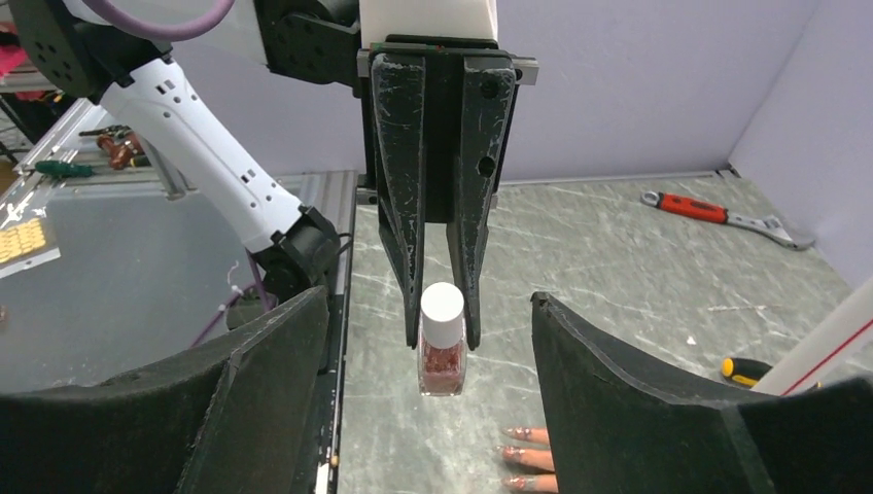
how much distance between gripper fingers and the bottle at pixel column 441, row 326 The fingertips are 0.7 inches from the bottle at pixel column 441, row 326.
